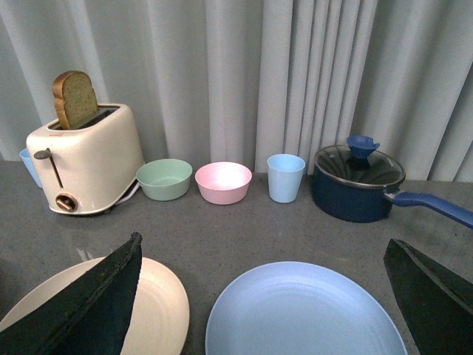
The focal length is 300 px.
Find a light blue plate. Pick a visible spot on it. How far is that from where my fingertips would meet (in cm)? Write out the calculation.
Where the fingertips would meet: pixel (259, 247), depth ≈ 10.0 cm
Light blue plate: pixel (307, 311), depth ≈ 38.1 cm
Forward = object depth - fingertip depth = 38.1 - 10.0 = 28.1 cm
Right of the fingertips ≈ 8.4 cm
Down from the fingertips ≈ 14.8 cm
Distance = √(forward² + right² + down²) = √(28.1² + 8.4² + 14.8²) = 32.9 cm
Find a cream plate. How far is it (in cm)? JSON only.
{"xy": [159, 299], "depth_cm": 38.7}
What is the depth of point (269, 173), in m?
0.583
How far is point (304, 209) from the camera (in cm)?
58.1
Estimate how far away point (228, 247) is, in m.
0.490
